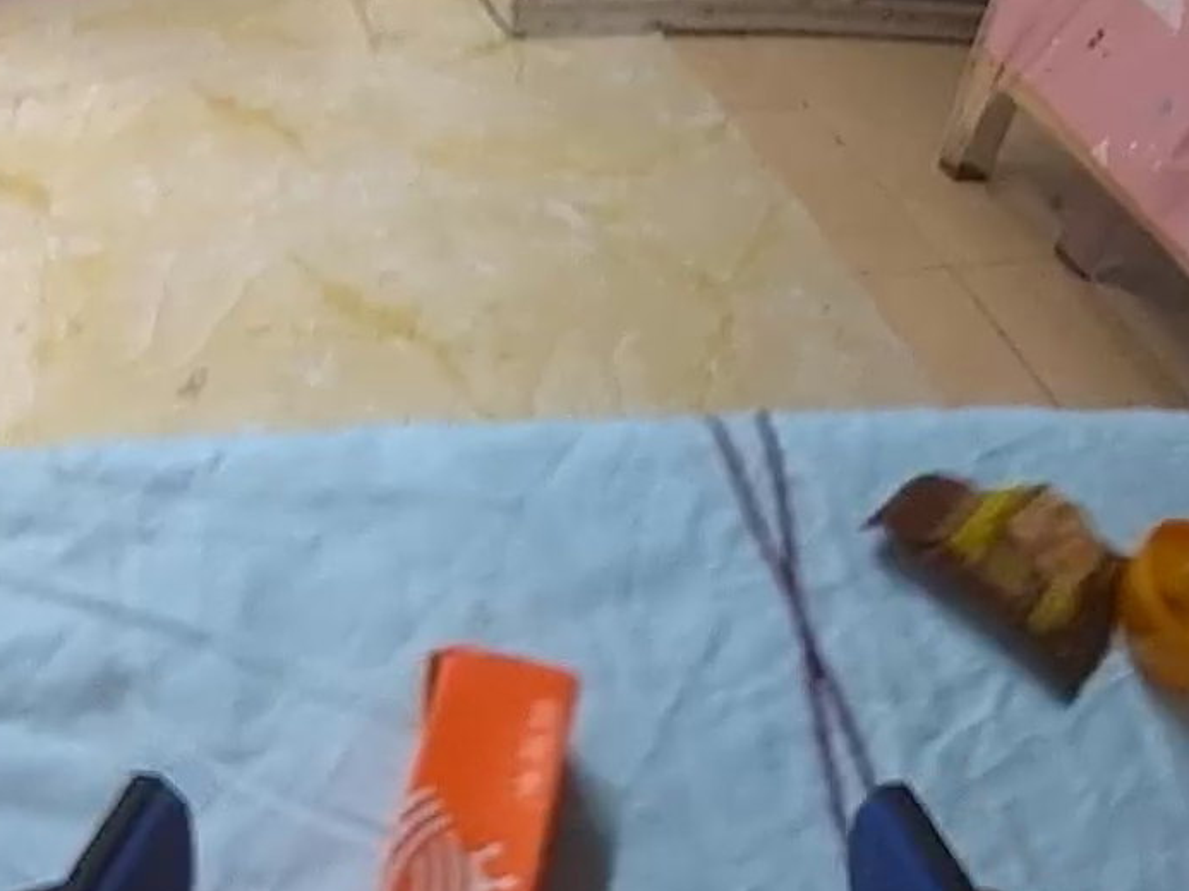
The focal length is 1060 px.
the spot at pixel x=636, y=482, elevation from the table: 0.0 cm
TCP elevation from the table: 5.6 cm
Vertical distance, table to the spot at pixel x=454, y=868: 2.2 cm
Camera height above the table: 18.1 cm
